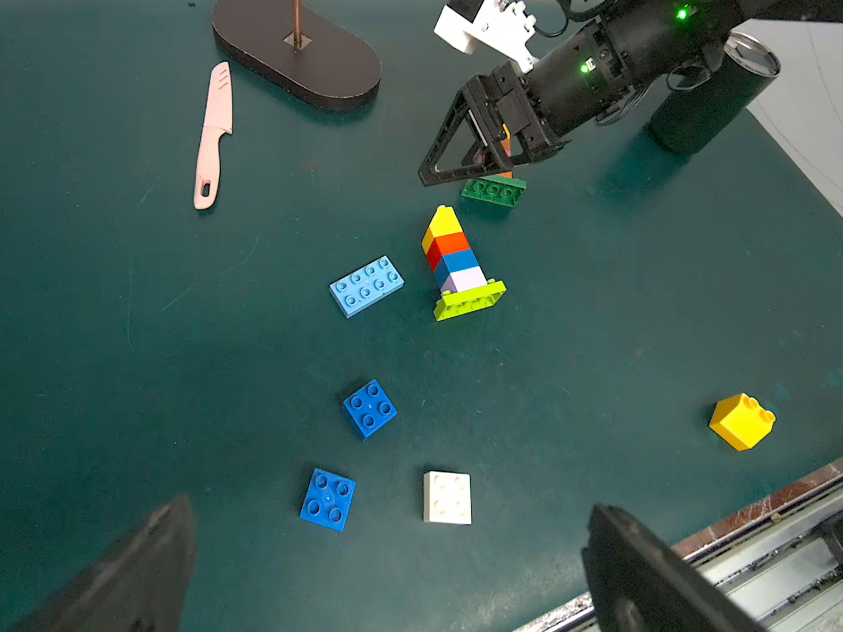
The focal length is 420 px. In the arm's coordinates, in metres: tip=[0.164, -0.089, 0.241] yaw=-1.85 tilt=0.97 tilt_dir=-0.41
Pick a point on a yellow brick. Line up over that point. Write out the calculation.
Yellow brick: at (741, 421)
Where the gripper would land: (330, 533)
Gap right in the image ~ 0.360 m
Gap up in the image ~ 0.080 m
Image right, in the arm's axes = (cos(yaw), sin(yaw)) = (cos(-1.85), sin(-1.85)) = (-0.276, -0.961)
Image up, in the arm's axes = (-sin(yaw), cos(yaw)) = (0.961, -0.276)
Move = gap right * image right + gap up * image up = 0.360 * (-0.276, -0.961) + 0.080 * (0.961, -0.276) = (-0.022, -0.368) m
New position = tip + move = (0.164, -0.089) + (-0.022, -0.368) = (0.142, -0.457) m
Length of the move = sqrt((-0.022)**2 + (-0.368)**2) = 0.369 m
Lined up before the move (within 0.02 m)? 0.369 >= 0.02, so no
